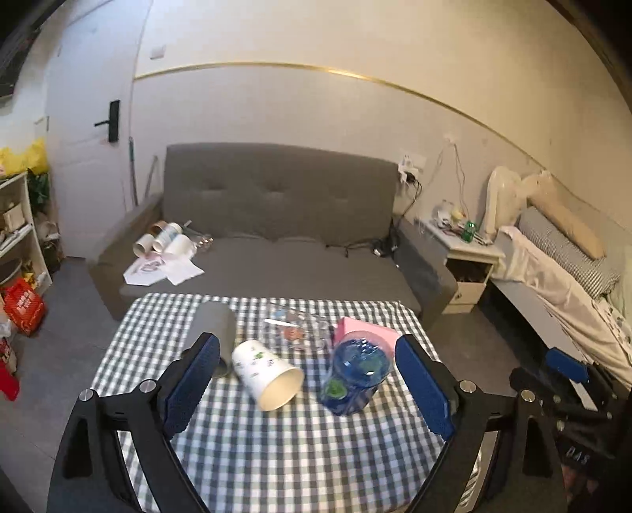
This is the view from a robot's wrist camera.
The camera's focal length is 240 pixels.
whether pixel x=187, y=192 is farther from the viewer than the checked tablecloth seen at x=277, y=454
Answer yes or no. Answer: Yes
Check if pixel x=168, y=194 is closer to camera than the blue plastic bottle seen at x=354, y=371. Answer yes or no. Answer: No
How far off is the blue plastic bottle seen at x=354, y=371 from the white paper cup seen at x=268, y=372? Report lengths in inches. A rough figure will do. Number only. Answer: 4
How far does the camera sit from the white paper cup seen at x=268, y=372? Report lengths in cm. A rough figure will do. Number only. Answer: 26
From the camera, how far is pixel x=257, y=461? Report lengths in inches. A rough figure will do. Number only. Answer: 9
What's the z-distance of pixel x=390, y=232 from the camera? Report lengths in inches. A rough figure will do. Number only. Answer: 47
